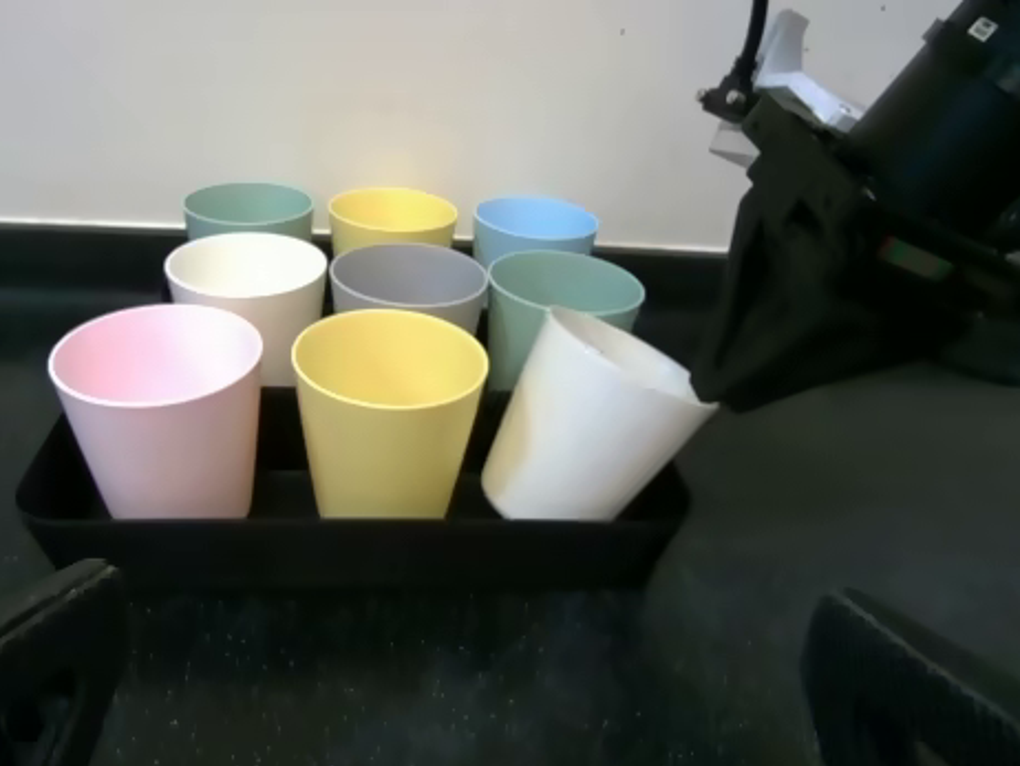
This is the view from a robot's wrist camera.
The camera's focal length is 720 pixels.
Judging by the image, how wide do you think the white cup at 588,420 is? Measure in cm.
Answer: Roughly 6.3 cm.
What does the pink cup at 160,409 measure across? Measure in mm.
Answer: Roughly 64 mm.
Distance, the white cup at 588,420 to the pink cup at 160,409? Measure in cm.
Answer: Roughly 14.7 cm.
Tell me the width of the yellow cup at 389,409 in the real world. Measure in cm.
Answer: Roughly 6.3 cm.
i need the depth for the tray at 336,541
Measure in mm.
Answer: Roughly 266 mm.
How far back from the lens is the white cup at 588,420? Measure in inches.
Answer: Roughly 10.1 in.
